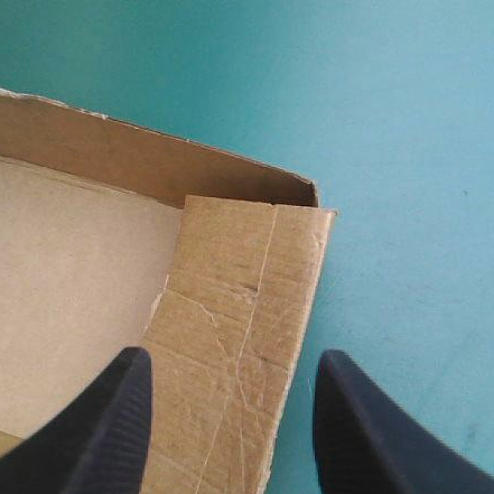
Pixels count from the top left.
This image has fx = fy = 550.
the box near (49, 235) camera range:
0.37 m.
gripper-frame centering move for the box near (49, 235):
Left: 0.12 m / down: 0.05 m.
